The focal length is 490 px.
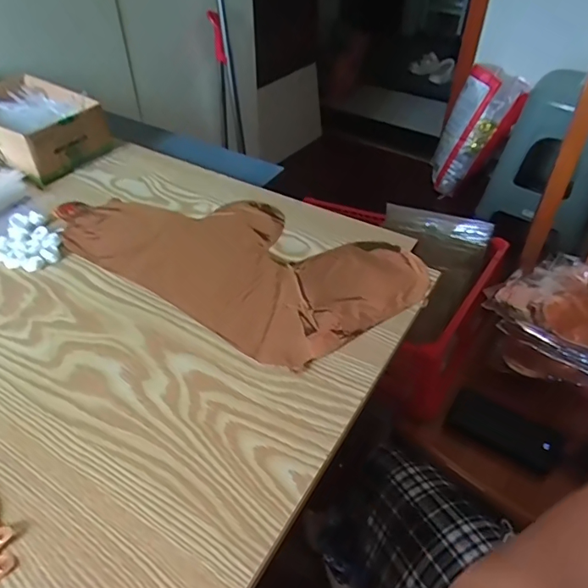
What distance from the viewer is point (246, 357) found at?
1.454 ft

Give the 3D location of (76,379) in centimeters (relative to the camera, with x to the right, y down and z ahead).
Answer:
(-19.1, 7.5, 42.7)

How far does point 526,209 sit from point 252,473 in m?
1.989

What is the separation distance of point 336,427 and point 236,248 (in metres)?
0.259

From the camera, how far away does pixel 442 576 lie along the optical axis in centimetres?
48.3

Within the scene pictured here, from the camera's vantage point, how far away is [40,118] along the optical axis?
689mm

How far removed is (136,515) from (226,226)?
1.130 ft

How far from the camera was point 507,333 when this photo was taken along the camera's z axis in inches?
31.56

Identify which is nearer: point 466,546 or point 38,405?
point 38,405

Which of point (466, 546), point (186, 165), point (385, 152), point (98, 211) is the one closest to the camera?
point (466, 546)

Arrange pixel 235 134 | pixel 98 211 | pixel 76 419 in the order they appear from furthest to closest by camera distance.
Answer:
1. pixel 235 134
2. pixel 98 211
3. pixel 76 419

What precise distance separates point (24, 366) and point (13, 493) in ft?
0.406

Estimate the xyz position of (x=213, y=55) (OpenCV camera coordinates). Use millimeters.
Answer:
(-213, -627, 1280)

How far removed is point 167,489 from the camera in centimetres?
35.4

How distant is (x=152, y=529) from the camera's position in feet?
1.095

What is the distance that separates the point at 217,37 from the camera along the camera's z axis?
1247mm

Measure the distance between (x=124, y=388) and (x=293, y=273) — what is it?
0.206 meters

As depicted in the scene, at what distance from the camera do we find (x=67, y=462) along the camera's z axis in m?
0.370

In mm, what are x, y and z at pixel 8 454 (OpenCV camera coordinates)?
(-221, 124, 376)

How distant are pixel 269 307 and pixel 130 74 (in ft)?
3.111

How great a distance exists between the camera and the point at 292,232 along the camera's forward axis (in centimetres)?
58.8

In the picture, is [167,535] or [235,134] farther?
[235,134]
